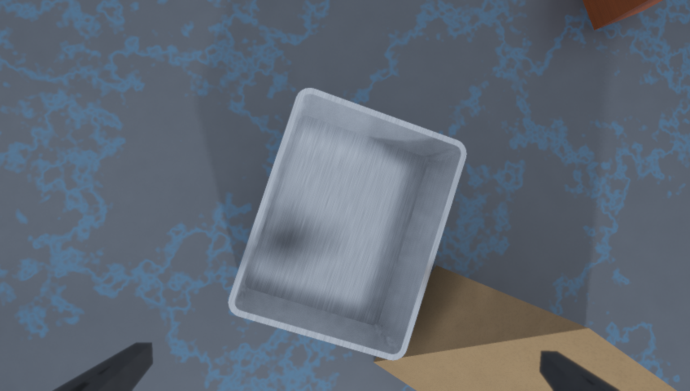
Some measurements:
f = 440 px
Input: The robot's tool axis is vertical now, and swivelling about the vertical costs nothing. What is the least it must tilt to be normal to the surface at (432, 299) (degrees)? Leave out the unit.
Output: 90
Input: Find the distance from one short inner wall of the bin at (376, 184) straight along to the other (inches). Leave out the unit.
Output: 5.3
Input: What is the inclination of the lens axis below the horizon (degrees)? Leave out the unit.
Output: 82
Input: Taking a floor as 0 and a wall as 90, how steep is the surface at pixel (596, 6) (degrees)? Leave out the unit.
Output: 90
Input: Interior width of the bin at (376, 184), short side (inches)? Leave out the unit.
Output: 4.1
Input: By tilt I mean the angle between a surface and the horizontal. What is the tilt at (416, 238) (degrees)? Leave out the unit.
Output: 90
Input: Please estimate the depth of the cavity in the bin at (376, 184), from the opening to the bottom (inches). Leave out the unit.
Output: 2.6
